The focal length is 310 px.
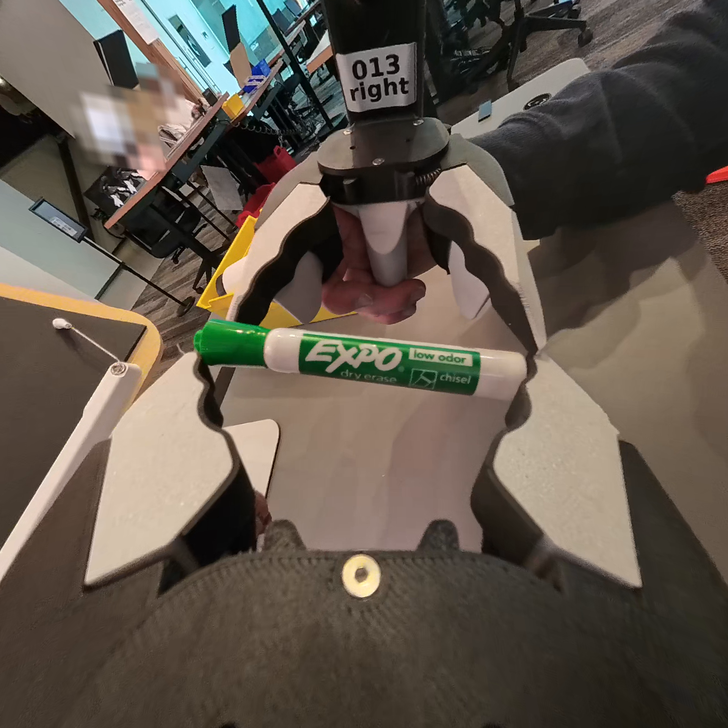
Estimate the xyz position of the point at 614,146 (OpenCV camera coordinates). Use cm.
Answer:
(19.0, -16.5, 23.2)

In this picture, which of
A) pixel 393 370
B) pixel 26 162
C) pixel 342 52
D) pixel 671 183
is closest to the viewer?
pixel 393 370

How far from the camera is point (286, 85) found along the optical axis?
3.469m

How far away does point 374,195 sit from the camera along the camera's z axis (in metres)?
0.166

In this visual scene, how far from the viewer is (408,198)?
0.534 ft

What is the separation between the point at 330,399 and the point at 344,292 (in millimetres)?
194

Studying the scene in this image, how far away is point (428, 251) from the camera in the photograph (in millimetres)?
206

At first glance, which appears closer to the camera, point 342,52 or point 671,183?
point 342,52

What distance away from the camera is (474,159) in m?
0.150

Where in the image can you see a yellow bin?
(232, 283)

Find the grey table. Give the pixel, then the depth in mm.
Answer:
(374, 480), 282 mm

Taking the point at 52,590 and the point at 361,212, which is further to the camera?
the point at 361,212

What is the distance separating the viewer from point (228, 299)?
432 millimetres

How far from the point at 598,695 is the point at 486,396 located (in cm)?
7.9

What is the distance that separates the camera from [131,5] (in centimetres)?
295.9

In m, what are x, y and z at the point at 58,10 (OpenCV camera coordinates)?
(-4.251, -4.910, 4.246)

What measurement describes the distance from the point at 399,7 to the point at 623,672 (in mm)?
214

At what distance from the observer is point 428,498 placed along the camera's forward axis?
0.819 feet

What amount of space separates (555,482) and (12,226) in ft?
21.108
